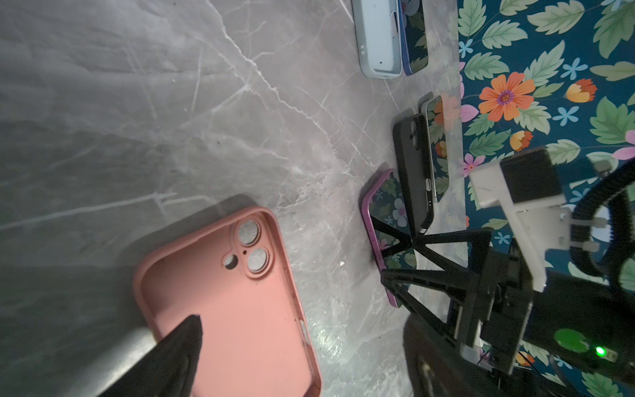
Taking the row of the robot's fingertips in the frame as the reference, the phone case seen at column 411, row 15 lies above it.
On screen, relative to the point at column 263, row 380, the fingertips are higher.
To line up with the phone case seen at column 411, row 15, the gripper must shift right.
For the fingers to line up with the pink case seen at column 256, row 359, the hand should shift 3 centimetres to the left.
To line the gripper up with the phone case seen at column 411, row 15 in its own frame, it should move 14 centimetres to the right and 16 centimetres up.
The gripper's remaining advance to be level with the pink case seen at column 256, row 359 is 2 centimetres.
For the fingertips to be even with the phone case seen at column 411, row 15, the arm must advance 28 centimetres.
